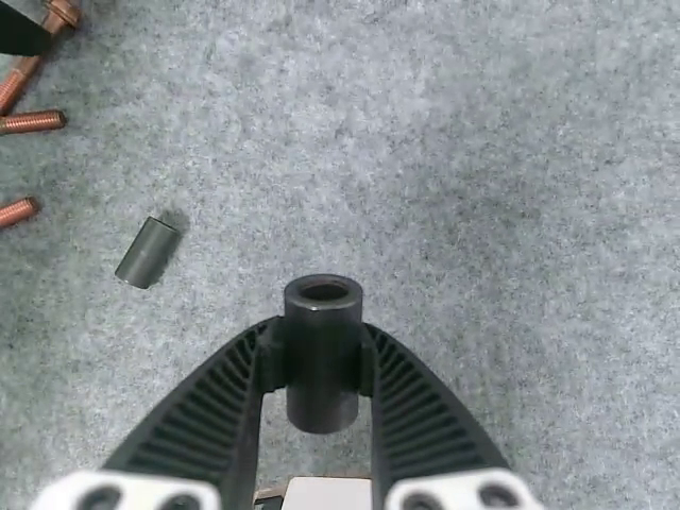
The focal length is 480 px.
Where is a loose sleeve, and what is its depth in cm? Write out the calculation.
Location: (147, 252)
Edge pixels: (130, 285), (167, 224)
Apparent span = sqrt((167 - 130)^2 + (285 - 224)^2) = 71 px
Real span ≈ 3.5 cm
Distance from the camera = focal length * real span / apparent span = 480 * 3.5 / 71 = 23.7 cm
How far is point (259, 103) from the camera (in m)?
0.264
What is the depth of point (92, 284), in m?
0.254
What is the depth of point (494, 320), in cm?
25.3
